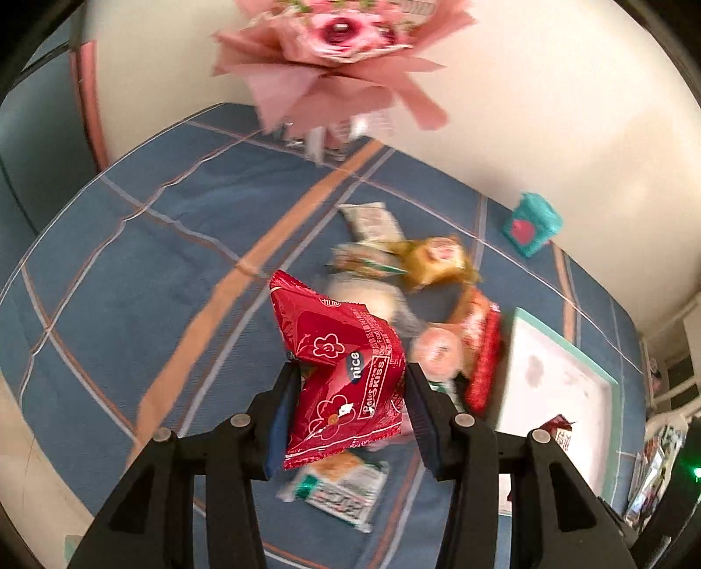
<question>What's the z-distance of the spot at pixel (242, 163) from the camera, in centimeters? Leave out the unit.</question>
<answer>34.4</answer>
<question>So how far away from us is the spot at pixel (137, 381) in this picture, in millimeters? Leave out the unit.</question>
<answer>176</answer>
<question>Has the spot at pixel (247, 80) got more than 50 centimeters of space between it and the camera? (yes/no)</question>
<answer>No</answer>
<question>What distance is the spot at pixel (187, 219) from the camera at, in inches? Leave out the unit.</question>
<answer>10.7</answer>
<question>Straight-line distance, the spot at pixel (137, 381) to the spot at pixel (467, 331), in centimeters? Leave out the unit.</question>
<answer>30.6</answer>
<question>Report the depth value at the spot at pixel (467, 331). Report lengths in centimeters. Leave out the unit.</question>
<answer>23.2</answer>
